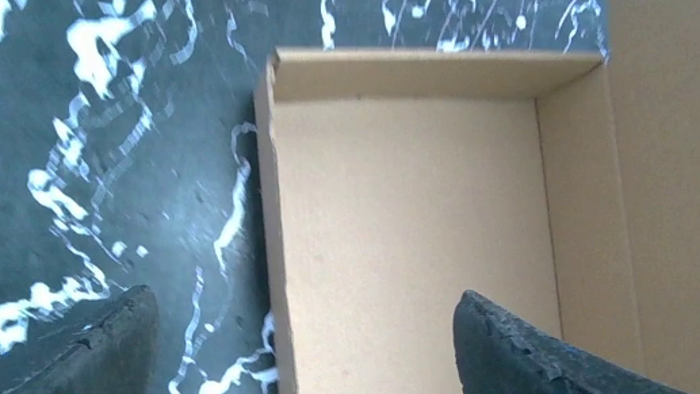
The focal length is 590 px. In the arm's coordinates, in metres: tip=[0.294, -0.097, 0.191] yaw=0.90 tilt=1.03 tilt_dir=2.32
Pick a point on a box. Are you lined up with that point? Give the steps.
Box: at (647, 192)
Going straight down, the gripper lands at: (229, 308)
Offset right in the image ≈ 0.192 m
Offset up in the image ≈ 0.056 m
Image right, in the arm's axes = (cos(yaw), sin(yaw)) = (cos(0.90), sin(0.90)) = (0.622, 0.783)
Image up, in the arm's axes = (-sin(yaw), cos(yaw)) = (-0.783, 0.622)
Move = offset right × image right + offset up × image up = 0.192 × (0.622, 0.783) + 0.056 × (-0.783, 0.622) = (0.076, 0.185) m
Goal = tip + move = (0.294, -0.097) + (0.076, 0.185) = (0.370, 0.088) m
Length of the move = √(0.076² + 0.185²) = 0.200 m
Lined up (within 0.02 m)? 0.200 ≥ 0.02, so no
